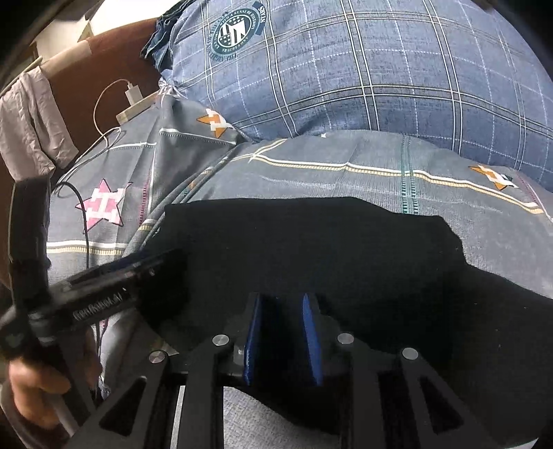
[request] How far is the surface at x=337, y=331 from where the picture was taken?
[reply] 0.086 metres.
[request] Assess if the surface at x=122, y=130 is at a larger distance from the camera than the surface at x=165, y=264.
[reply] Yep.
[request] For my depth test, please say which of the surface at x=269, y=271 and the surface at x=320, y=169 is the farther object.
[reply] The surface at x=320, y=169.
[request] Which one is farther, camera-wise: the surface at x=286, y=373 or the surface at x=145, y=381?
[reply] The surface at x=286, y=373.
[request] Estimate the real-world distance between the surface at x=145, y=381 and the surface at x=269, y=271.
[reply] 0.106 metres.
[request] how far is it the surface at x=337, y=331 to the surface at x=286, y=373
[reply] 0.044 metres.
